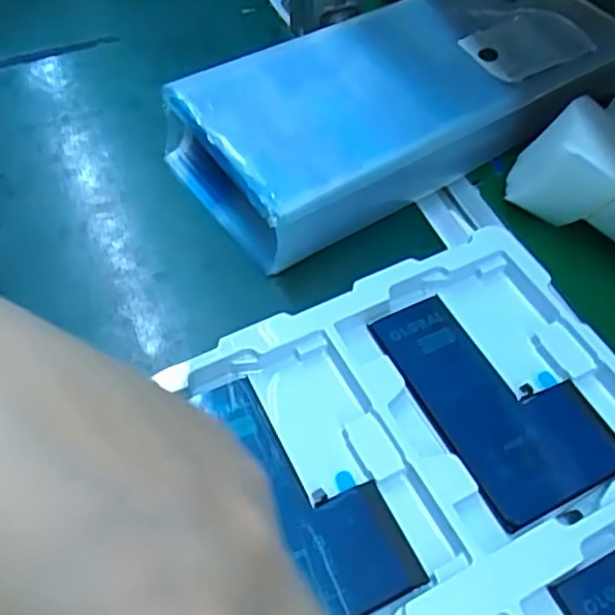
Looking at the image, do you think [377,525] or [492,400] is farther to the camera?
[492,400]

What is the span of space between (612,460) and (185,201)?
10.65 inches

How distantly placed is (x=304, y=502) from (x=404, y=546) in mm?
42

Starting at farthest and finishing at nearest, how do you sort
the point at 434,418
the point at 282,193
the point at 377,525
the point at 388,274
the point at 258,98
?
the point at 258,98
the point at 282,193
the point at 388,274
the point at 434,418
the point at 377,525

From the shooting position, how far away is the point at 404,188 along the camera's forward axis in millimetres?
397

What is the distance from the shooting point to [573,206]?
1.225 ft

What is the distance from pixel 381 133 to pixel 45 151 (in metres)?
0.213

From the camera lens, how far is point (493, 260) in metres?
0.335

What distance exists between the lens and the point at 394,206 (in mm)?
399

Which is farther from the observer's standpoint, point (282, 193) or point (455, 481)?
point (282, 193)

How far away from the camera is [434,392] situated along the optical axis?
11.64 inches

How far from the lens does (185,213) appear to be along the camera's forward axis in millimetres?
401

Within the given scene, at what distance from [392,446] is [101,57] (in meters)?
0.362

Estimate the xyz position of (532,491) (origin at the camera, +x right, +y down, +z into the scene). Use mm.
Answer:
(91, 74, 271)

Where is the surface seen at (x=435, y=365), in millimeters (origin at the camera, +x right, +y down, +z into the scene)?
(58, 26, 303)

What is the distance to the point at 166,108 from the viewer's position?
0.409 metres

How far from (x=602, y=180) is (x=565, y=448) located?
5.81 inches

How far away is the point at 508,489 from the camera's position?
0.888 ft

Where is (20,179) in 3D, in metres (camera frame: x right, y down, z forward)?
(-0.181, -0.081, 0.419)

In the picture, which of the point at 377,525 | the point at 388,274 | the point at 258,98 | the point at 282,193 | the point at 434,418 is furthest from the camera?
the point at 258,98

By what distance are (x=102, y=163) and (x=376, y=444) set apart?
0.255m

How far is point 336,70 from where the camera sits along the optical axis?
419 millimetres

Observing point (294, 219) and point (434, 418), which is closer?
point (434, 418)
